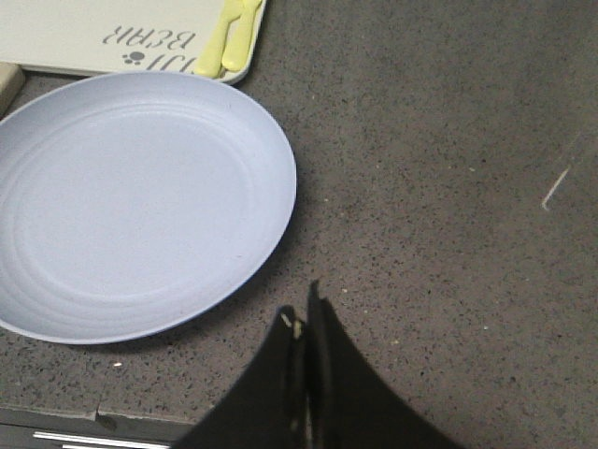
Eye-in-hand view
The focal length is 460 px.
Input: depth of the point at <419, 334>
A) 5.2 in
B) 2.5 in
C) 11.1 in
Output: C) 11.1 in
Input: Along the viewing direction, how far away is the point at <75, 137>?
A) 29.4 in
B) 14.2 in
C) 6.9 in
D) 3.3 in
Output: B) 14.2 in
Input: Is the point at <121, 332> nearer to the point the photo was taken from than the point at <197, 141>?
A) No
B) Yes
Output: B) Yes
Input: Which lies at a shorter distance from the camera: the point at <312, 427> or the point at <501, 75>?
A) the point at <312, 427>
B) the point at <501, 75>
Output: A) the point at <312, 427>
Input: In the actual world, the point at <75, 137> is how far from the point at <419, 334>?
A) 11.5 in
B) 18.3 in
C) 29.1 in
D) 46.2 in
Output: A) 11.5 in
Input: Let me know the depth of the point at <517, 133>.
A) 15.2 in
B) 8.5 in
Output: A) 15.2 in
